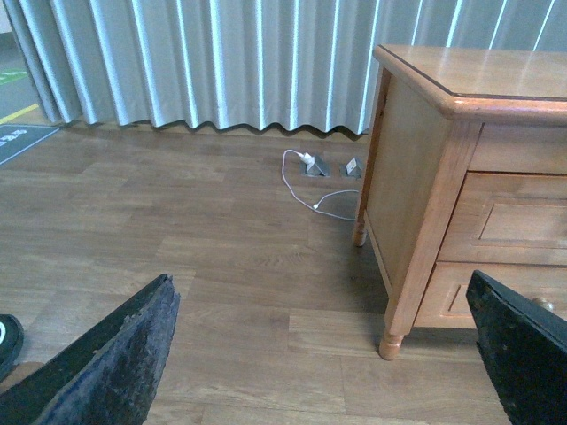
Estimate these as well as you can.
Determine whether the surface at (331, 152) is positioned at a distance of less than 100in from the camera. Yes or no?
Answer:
yes
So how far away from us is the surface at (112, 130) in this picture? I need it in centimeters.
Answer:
166.6
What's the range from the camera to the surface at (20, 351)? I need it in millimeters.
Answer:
653
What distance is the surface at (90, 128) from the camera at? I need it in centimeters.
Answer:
167.8
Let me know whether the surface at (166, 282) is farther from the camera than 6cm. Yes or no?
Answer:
yes
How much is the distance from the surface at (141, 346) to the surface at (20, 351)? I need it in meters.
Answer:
0.764
